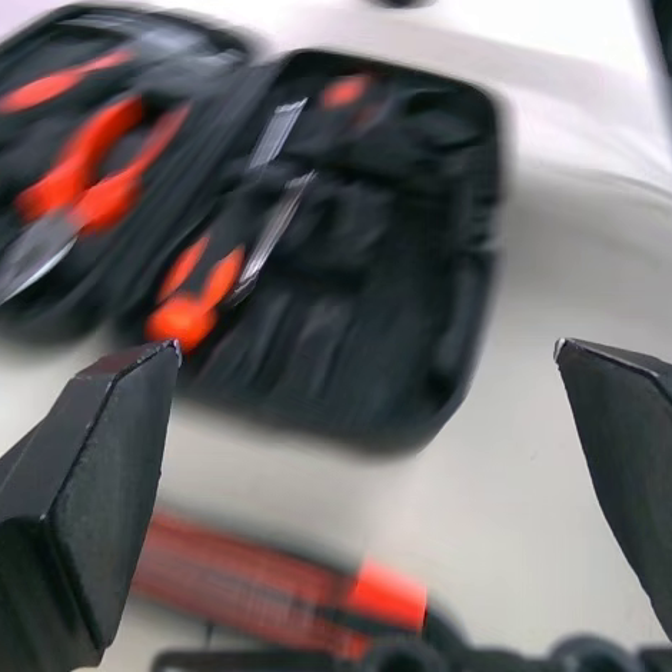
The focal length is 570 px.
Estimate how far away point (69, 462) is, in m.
0.063
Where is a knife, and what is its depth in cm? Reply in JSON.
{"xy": [283, 588], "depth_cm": 17.1}
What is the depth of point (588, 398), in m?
0.094
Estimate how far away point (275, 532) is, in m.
0.190
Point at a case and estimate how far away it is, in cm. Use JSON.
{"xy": [368, 259], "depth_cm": 25.4}
